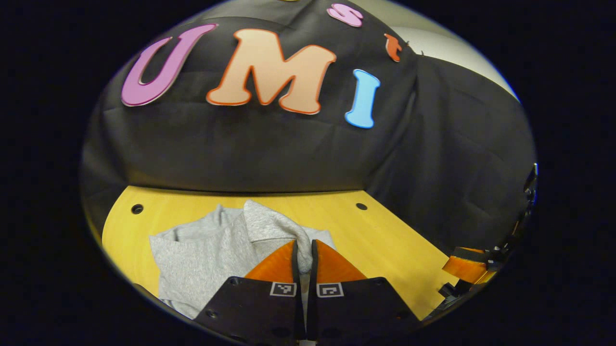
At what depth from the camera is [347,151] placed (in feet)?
1.795

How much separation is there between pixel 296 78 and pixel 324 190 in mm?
458

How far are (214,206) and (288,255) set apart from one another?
38.3 centimetres

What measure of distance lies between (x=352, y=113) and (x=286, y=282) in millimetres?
540

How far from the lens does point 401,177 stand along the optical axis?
2.345ft

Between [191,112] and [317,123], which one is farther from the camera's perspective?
[317,123]

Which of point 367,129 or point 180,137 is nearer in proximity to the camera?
point 180,137

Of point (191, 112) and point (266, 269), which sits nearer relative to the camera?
point (266, 269)

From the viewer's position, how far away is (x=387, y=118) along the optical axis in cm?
55.2

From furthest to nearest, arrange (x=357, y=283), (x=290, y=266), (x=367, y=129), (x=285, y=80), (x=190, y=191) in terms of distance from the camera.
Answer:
(x=367, y=129)
(x=190, y=191)
(x=285, y=80)
(x=290, y=266)
(x=357, y=283)

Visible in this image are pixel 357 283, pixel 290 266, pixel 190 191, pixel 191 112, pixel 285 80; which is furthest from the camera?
pixel 190 191

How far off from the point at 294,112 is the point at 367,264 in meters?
0.509

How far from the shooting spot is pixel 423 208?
61.3cm

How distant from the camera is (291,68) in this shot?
0.316m

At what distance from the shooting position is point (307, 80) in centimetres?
35.4

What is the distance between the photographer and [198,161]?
34.7 cm

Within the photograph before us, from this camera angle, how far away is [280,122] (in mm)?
393

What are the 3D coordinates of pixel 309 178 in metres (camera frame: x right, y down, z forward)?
(0.006, 0.008, 0.535)

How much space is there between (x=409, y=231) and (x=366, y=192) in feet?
1.087

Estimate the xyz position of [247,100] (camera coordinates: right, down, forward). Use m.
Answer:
(-0.152, -0.216, 0.322)

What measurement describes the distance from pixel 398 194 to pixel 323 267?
0.811m

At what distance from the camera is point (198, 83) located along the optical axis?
23.4cm

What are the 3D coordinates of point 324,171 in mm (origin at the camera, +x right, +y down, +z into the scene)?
(58, -21, 546)
